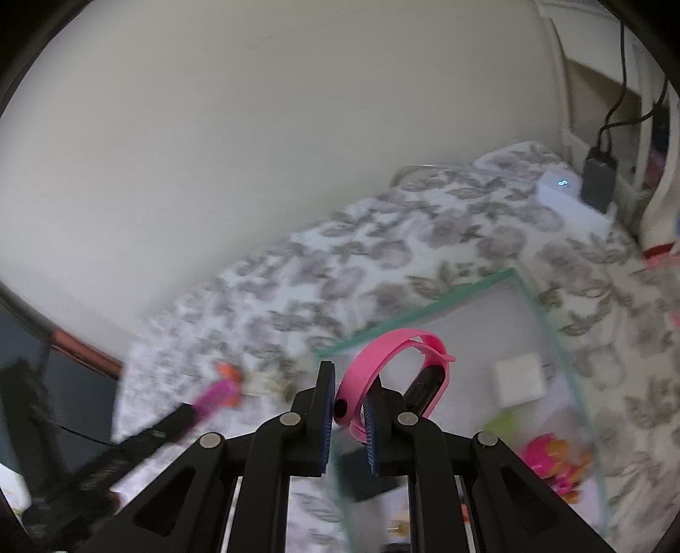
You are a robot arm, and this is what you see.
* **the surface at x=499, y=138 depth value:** 34 cm.
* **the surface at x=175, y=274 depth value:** 59 cm.
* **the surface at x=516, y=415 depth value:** 18 cm.
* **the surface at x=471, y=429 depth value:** 20 cm.
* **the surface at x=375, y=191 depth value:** 44 cm.
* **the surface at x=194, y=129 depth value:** 31 cm.
